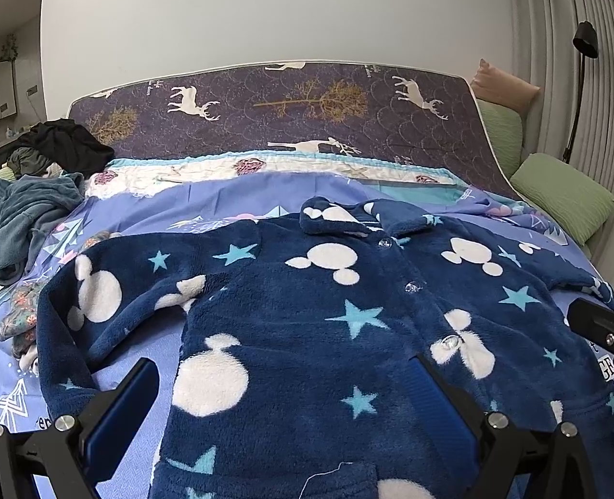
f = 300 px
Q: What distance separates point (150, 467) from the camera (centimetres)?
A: ~14.5 cm
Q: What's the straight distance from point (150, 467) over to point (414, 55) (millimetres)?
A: ~1617 mm
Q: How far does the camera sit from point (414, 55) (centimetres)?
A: ~114.1 cm
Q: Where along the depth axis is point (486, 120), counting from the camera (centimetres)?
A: ~114.4 cm
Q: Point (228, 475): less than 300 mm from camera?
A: yes
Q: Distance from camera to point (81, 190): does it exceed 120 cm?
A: no
